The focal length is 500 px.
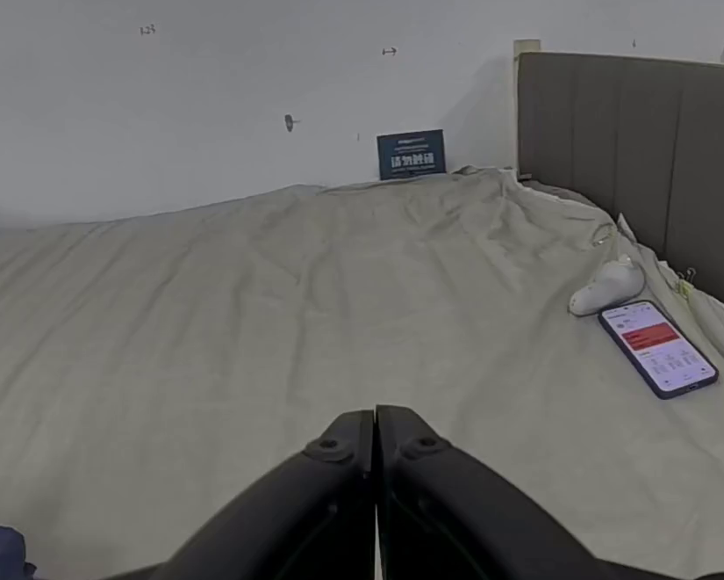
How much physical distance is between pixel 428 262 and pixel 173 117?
0.803m

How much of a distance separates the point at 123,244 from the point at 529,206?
0.833 m

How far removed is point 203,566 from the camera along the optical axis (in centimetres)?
6.1

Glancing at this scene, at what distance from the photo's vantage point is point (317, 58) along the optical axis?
113.5cm

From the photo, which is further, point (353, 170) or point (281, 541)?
point (353, 170)

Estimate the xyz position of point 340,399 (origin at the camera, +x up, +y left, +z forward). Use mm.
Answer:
(-116, 22, 522)

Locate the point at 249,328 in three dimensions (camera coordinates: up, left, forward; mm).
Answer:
(-53, 149, 656)

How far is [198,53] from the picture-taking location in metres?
1.098

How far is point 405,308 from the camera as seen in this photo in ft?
2.172

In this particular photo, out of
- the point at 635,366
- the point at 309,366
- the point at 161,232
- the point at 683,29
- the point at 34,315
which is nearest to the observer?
the point at 635,366

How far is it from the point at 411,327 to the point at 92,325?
0.463m

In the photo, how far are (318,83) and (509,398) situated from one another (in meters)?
0.954

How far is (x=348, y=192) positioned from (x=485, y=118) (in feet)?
1.408

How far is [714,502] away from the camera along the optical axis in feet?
1.067

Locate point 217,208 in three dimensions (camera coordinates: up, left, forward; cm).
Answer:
(18.7, 35.0, 115.9)

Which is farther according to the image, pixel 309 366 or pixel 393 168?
pixel 393 168

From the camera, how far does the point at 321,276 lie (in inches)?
30.49

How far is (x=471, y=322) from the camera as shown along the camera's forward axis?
0.613 m

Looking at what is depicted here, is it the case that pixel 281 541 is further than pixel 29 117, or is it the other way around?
pixel 29 117

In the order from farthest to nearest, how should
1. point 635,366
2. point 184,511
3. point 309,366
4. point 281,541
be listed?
point 309,366 > point 635,366 > point 184,511 > point 281,541

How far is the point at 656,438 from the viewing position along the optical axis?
0.403m

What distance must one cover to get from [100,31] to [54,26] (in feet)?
0.461

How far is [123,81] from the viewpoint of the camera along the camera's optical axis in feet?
3.628
